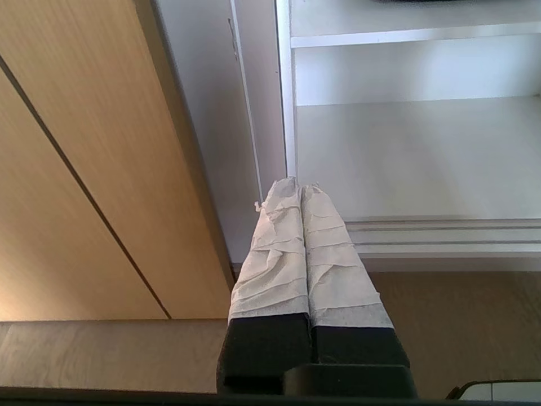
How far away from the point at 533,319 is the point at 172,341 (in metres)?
0.79

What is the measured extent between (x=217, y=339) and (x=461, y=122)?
3.020ft

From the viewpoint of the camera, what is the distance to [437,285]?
2.830 feet

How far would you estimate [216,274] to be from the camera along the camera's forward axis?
0.67m

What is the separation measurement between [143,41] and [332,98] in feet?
3.00

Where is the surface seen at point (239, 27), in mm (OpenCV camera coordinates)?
(-39, -219, 461)

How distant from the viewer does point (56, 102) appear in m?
0.40

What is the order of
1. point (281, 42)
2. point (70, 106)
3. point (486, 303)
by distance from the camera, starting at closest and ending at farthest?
point (70, 106), point (281, 42), point (486, 303)

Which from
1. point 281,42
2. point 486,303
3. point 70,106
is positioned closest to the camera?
point 70,106

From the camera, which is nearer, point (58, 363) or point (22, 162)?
point (22, 162)

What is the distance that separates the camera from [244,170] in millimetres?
638

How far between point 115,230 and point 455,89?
1079 millimetres

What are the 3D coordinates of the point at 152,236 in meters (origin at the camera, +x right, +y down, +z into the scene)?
(-0.190, 0.054, 0.587)

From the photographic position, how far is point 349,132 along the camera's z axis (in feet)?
3.62

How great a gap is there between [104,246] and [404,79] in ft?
3.20

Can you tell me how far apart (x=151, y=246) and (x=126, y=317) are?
299mm

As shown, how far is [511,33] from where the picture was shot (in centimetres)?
57.2

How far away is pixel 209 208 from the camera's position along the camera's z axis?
0.57 meters

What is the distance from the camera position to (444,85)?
45.21 inches

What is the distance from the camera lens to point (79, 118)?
0.41 m

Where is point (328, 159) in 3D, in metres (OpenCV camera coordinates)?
(0.161, -0.123, 1.041)

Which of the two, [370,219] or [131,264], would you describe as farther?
[370,219]
